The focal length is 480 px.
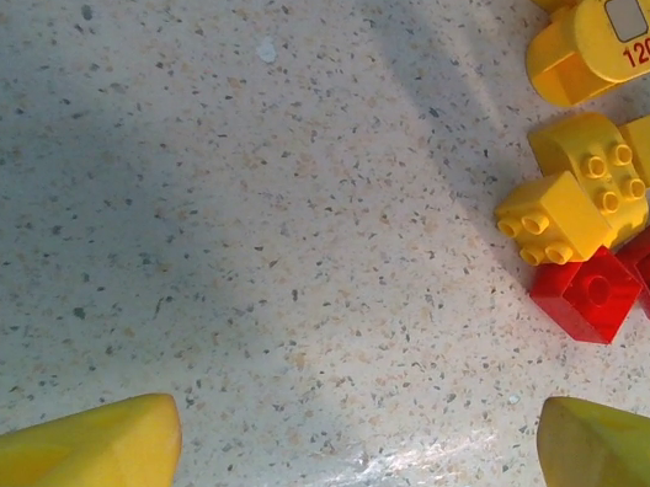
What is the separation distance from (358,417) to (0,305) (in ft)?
0.423

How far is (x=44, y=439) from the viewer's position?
0.073m

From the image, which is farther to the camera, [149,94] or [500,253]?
[500,253]

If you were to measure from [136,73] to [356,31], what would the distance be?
88mm

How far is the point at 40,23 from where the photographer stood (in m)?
0.169

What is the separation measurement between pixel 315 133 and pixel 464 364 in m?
0.112

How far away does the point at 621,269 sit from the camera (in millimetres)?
192

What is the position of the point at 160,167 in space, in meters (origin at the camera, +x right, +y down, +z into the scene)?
(-0.058, -0.027, 0.174)

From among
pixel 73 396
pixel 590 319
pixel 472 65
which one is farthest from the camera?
pixel 472 65

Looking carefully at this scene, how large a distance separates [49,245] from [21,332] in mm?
29

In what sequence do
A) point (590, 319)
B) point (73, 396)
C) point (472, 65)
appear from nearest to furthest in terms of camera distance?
point (73, 396)
point (590, 319)
point (472, 65)

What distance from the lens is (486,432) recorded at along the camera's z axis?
0.196m

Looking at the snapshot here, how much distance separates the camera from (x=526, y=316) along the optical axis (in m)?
0.205

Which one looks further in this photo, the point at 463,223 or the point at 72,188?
the point at 463,223

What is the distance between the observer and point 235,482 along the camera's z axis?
0.559 ft

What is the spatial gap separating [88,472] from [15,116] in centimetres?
14.3

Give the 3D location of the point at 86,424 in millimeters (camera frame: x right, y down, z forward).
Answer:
(-38, 29, 78)

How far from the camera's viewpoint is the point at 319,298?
0.603 ft

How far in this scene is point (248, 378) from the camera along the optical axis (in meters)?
0.175

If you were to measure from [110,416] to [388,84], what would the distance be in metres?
0.164

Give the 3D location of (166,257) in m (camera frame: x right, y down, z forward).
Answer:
(-0.056, 0.005, 0.172)

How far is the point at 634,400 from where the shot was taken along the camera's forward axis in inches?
8.47

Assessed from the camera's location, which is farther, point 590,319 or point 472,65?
point 472,65
